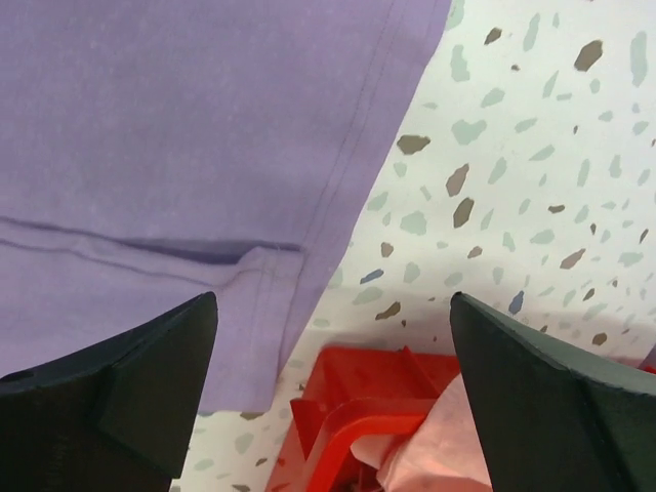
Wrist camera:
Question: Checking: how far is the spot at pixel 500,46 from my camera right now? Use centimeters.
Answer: 21.2 centimeters.

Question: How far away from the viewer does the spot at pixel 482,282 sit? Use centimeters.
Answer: 28.9 centimeters.

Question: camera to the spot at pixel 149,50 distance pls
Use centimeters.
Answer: 16.7 centimeters.

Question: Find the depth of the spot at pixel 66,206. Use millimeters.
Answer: 184 millimeters.

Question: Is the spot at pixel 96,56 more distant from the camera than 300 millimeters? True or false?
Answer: False.

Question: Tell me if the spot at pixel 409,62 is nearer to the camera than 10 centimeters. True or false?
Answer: False.

